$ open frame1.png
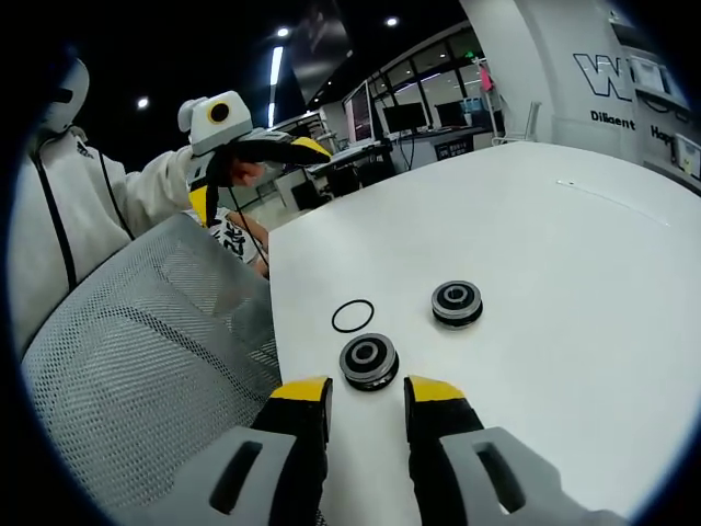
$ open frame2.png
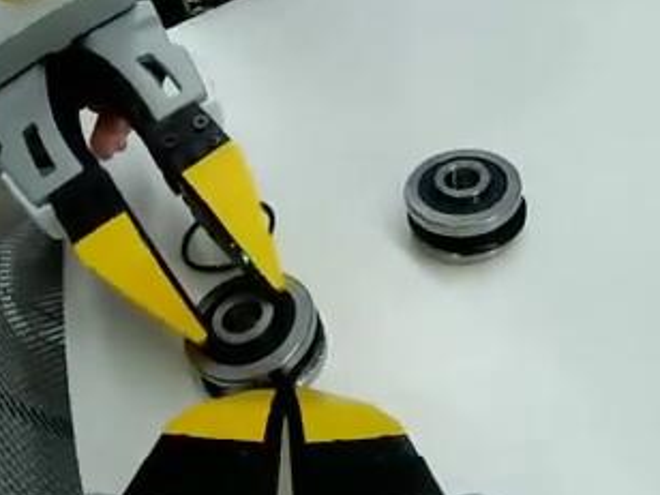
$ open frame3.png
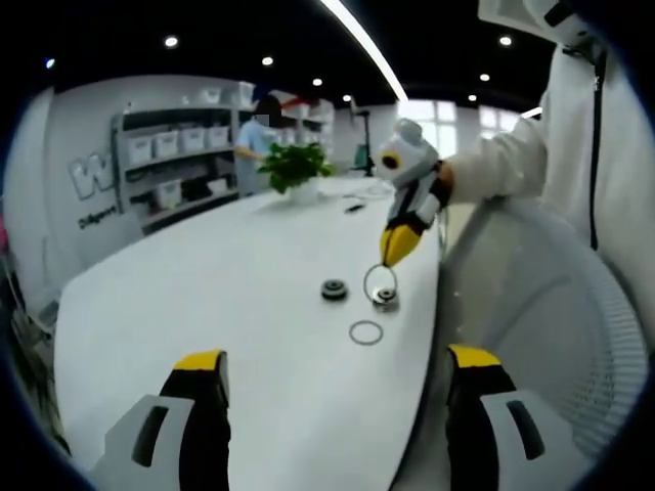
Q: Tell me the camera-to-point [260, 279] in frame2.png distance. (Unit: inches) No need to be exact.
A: 5 inches.
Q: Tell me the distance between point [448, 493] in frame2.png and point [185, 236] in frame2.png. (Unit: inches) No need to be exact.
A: 6 inches.
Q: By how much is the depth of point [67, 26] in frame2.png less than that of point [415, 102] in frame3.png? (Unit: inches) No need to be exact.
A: 155 inches.
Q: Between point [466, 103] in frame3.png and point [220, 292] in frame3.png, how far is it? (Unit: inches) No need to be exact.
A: 228 inches.
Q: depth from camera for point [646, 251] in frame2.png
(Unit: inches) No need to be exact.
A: 5 inches.
